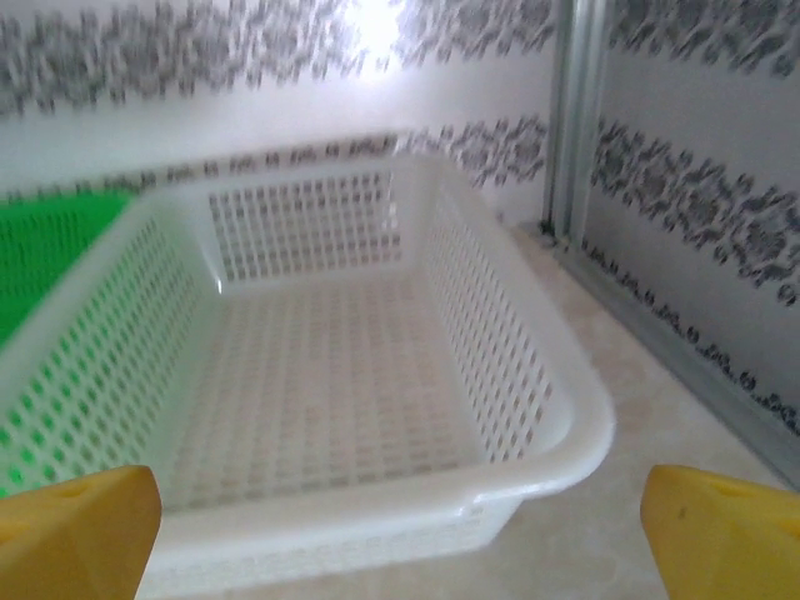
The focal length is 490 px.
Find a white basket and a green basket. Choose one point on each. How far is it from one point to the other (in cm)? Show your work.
White basket: pixel (345, 378), depth: about 34.6 cm
Green basket: pixel (45, 231), depth: about 44.8 cm
Gap in the image plane: about 31.2 cm
Depth gap = 44.8 - 34.6 = 10.2 cm
Straight-line distance = sqrt(gap in the image plane^2 + depth gap^2) = sqrt(31.2^2 + 10.2^2) = 32.8 cm
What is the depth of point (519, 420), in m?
0.23
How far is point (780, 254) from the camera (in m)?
0.32
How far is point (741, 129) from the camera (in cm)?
33.4
